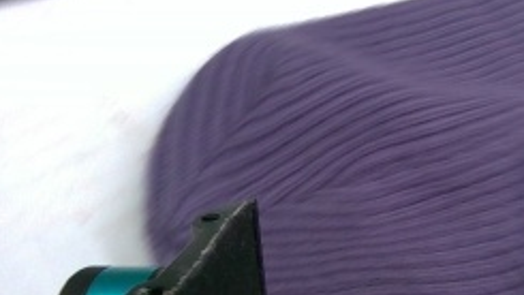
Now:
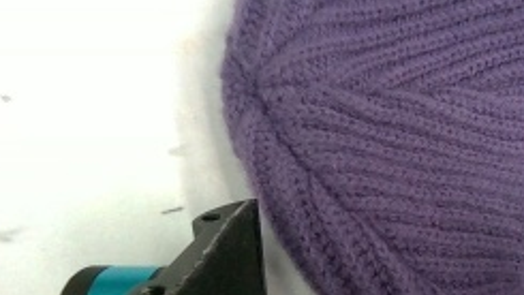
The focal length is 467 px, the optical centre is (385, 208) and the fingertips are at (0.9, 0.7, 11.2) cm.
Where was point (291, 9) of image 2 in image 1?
[184, 176]
